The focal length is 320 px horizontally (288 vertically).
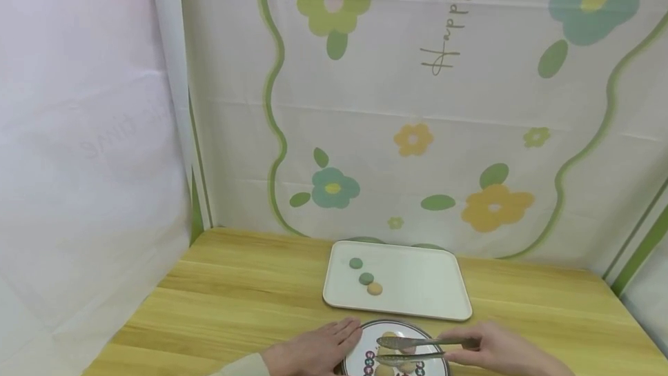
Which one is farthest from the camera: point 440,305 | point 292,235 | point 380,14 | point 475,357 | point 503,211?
point 292,235

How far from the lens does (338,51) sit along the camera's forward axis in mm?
618

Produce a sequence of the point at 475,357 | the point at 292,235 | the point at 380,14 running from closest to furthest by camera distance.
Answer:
the point at 475,357, the point at 380,14, the point at 292,235

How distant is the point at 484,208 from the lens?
744mm

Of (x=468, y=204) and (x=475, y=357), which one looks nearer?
(x=475, y=357)

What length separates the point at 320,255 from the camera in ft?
2.58

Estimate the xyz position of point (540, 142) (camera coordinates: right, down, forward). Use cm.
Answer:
(41.5, -10.1, 64.8)

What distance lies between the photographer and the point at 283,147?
0.74 metres

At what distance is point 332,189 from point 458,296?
0.39 m

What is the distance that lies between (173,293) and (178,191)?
0.24 m

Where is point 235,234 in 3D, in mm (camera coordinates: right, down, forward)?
(-265, 141, 861)

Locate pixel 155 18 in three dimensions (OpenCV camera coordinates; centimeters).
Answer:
(-32.0, -33.6, 58.8)

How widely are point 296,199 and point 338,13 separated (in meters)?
0.45

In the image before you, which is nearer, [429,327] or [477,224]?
[429,327]

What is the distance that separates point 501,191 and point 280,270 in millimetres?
541

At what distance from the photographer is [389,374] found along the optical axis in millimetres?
521

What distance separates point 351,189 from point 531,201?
404mm

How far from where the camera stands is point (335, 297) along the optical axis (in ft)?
2.18

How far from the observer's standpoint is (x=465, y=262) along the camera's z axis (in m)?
0.81

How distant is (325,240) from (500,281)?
460 mm

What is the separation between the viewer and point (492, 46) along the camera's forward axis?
574 millimetres

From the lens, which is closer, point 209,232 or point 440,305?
point 440,305

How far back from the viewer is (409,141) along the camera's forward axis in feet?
2.26
